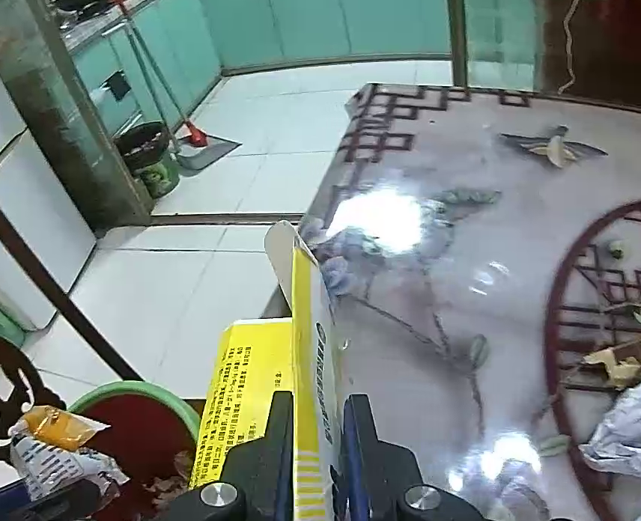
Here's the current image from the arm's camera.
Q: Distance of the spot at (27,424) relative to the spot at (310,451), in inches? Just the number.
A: 7.3
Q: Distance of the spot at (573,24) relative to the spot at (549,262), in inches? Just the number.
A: 32.7
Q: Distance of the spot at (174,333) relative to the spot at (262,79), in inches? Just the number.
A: 71.2
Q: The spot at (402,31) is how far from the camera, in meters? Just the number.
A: 2.343
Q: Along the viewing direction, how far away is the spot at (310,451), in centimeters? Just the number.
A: 9.0
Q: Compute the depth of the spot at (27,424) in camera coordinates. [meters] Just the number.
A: 0.191
